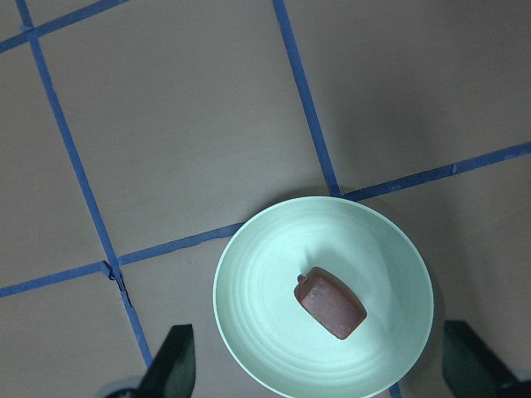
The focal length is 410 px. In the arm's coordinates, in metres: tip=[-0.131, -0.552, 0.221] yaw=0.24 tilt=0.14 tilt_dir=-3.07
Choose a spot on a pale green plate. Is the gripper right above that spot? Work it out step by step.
Pale green plate: pixel (339, 235)
Going straight down, the gripper lands at: (331, 228)
Error right in the image ≈ 0.008 m
Error up in the image ≈ -0.007 m
Image right, in the arm's axes = (cos(yaw), sin(yaw)) = (cos(0.24), sin(0.24)) = (0.971, 0.238)
Image up, in the arm's axes = (-sin(yaw), cos(yaw)) = (-0.238, 0.971)
Move = error right · image right + error up · image up = 0.008 · (0.971, 0.238) + (-0.007) · (-0.238, 0.971) = (0.009, -0.005) m
Target = tip + move = (-0.131, -0.552) + (0.009, -0.005) = (-0.122, -0.557) m
Length of the move = √(0.009² + (-0.005)²) = 0.010 m
Lined up (within 0.02 m)? 0.010 < 0.02, so yes
